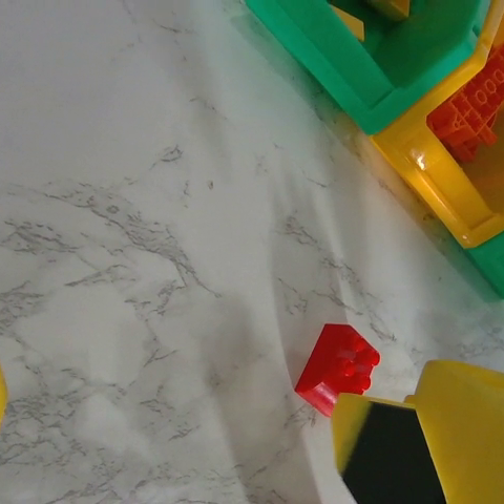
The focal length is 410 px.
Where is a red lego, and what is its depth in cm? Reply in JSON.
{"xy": [343, 359], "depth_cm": 23.1}
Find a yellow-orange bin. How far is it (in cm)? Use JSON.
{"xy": [481, 196], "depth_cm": 30.5}
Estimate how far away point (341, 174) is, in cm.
27.9
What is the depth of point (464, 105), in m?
0.288
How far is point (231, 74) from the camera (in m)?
0.240
